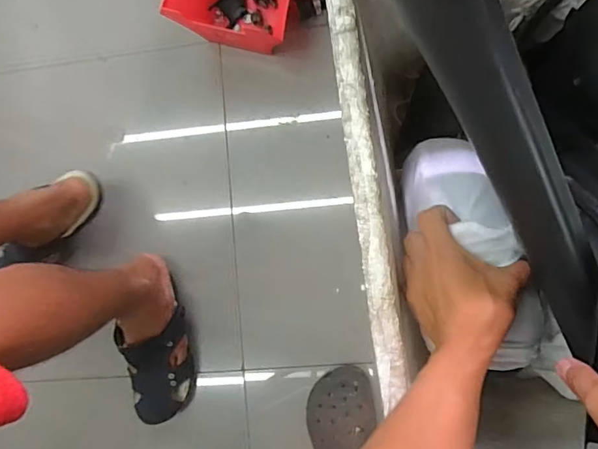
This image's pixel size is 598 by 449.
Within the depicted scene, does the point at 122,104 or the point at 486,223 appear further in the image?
the point at 122,104

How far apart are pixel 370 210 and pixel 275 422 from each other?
60.4cm

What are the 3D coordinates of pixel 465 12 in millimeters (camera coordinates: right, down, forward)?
(102, -128, 294)

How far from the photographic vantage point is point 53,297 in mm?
609

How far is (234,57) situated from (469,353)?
0.765 metres

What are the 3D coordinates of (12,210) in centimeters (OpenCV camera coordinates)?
(-38.9, -1.8, 74.1)

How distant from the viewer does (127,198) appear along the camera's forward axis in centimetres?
94.3

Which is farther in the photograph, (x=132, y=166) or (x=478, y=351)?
(x=132, y=166)

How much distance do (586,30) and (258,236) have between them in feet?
2.035

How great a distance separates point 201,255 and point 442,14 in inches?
28.09

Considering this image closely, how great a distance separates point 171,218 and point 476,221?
62.3 cm

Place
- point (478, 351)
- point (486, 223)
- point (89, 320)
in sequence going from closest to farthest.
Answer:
point (478, 351) < point (486, 223) < point (89, 320)

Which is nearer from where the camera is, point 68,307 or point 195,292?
point 68,307

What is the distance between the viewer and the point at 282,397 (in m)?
0.930

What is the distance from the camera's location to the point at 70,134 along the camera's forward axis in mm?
1231

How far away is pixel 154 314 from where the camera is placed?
2.820 ft

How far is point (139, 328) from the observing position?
0.864 m

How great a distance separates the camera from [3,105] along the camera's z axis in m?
1.161

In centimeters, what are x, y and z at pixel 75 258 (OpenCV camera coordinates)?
(-39.6, 6.3, 95.7)

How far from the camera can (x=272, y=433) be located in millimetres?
912

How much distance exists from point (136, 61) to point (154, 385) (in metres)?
0.594

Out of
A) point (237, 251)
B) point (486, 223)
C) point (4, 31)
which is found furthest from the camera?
point (4, 31)

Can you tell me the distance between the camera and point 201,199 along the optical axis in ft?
3.087
